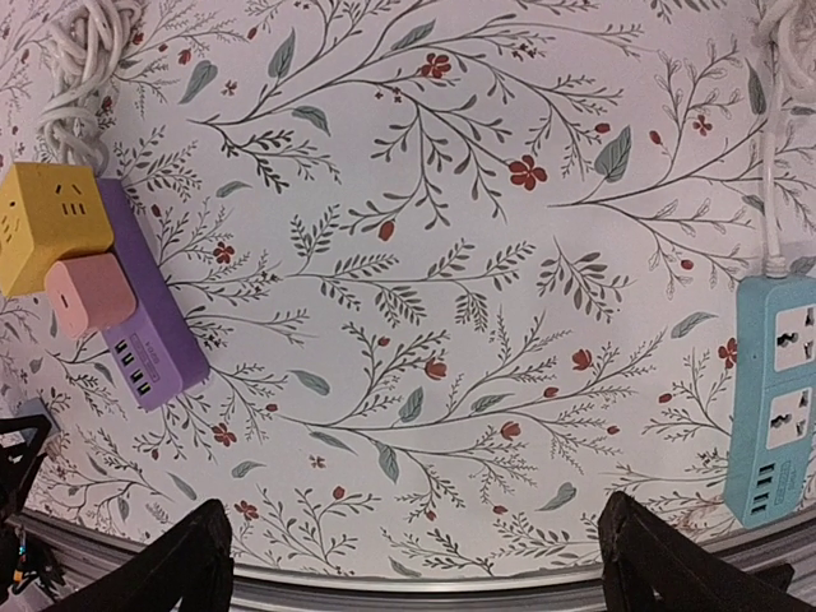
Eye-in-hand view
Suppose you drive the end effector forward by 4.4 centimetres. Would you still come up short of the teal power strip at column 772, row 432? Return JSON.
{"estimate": true}
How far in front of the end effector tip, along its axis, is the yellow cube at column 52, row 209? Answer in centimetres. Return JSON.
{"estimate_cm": 12.2}
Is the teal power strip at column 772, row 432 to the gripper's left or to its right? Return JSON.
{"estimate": "right"}
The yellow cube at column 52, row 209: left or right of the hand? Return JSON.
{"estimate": "left"}
